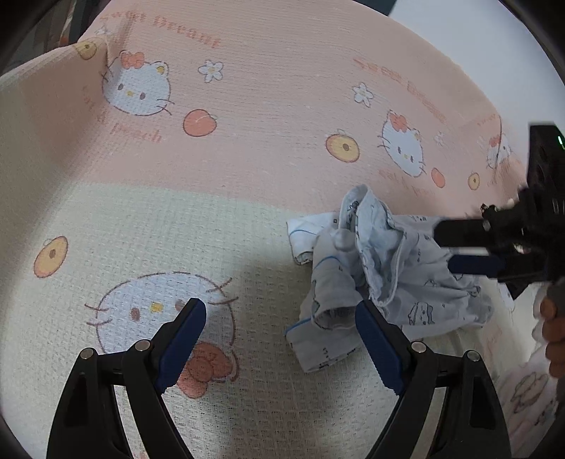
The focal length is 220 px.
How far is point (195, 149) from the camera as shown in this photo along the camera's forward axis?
12.09 inches

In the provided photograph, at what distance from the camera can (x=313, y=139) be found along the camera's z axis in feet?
1.163

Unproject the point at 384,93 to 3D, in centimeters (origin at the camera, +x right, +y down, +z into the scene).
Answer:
(23.0, -32.4, 36.1)

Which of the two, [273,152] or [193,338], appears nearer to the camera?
[193,338]

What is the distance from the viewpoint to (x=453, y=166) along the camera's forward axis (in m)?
0.474

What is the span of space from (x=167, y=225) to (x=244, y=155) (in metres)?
0.174

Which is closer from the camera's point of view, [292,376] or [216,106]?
[292,376]

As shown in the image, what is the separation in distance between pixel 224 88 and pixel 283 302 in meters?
0.379

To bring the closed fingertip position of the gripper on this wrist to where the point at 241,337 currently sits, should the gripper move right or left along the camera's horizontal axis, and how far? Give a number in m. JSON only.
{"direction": "left", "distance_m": 0.029}

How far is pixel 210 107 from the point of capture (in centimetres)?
32.8

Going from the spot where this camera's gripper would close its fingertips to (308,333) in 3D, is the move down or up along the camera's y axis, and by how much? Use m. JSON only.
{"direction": "down", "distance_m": 0.031}

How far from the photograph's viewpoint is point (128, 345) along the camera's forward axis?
11.9 cm

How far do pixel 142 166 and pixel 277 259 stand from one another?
24.2 cm

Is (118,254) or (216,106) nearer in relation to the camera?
(118,254)

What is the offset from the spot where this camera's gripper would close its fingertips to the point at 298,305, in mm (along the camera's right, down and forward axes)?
(15, 22, 46)

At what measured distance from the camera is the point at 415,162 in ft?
1.410

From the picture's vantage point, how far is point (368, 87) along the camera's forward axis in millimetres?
351

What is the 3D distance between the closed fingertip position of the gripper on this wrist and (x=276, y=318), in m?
0.046

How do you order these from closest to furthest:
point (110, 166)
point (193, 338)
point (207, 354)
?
1. point (193, 338)
2. point (207, 354)
3. point (110, 166)

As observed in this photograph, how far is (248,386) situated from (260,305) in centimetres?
6.7

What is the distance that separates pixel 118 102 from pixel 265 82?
285mm

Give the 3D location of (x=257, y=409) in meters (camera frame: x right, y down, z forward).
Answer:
(-0.016, 0.116, 0.113)

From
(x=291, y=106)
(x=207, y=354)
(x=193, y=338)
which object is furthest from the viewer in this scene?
(x=291, y=106)

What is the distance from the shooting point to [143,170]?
10.05 inches

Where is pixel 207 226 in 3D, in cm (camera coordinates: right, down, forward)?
(-7.6, -1.3, 21.4)

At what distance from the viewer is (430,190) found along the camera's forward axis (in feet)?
1.433

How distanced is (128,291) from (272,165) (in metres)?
0.260
